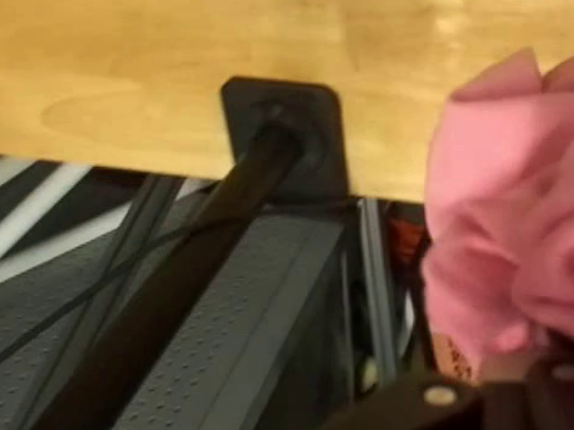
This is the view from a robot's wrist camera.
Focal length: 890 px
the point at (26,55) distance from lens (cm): 63
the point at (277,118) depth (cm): 57
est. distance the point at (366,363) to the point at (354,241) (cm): 39
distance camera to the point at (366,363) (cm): 197
